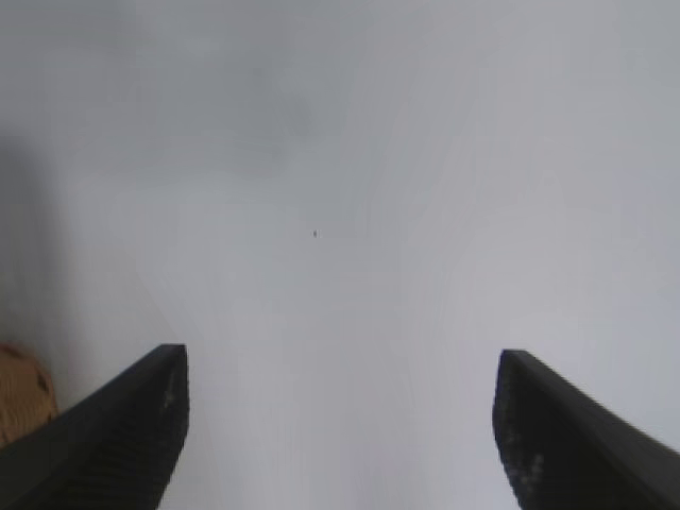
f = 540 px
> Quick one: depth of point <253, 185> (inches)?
12.2 inches
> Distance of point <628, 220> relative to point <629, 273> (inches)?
1.2 inches
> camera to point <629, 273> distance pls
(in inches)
12.3 inches
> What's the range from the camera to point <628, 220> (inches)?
12.2 inches
